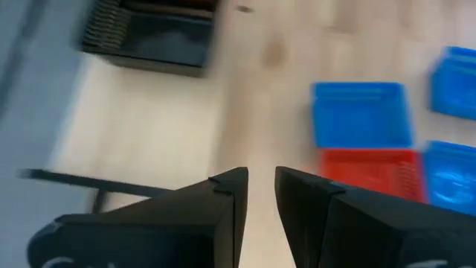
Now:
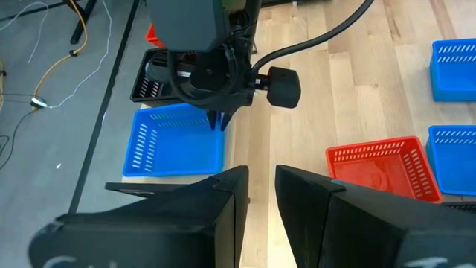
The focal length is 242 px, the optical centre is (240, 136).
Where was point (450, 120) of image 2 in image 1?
[440, 132]
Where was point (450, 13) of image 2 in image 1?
[459, 15]
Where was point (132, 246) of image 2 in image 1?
on the gripper
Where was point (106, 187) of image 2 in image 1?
[29, 174]
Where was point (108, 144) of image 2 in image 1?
[32, 83]
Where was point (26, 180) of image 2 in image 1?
out of view
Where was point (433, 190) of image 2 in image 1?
hidden
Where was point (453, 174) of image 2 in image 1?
[434, 189]
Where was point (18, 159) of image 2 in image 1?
out of view
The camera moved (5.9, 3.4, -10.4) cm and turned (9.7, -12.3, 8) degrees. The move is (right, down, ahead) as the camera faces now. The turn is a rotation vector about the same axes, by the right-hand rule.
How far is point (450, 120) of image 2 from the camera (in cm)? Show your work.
In image 1: (440, 132)
Lens distortion: small
With the camera's turn undone = (440, 132) rotated by (-9.7, 12.3, -8) degrees = (548, 138)
Shift in x = 548 − 450 = 98 px
Pixels from centre = 548 − 240 = 308 px
Depth = (focal length × move right − pixels from centre × move ahead) / shift = (242 × 5.9 − 308 × (-10.4)) / 98 = (1427.8 − (-3203.2)) / 98 = 4631 / 98 = 47.3 cm
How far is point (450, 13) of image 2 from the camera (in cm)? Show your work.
In image 1: (459, 15)
Lens distortion: small
With the camera's turn undone = (459, 15) rotated by (-9.7, 12.3, -8) degrees = (528, 4)
Shift in x = 528 − 450 = 78 px
Pixels from centre = 528 − 240 = 288 px
Depth = (focal length × move right − pixels from centre × move ahead) / shift = (242 × 5.9 − 288 × (-10.4)) / 78 = (1427.8 − (-2995.2)) / 78 = 4423 / 78 = 56.7 cm
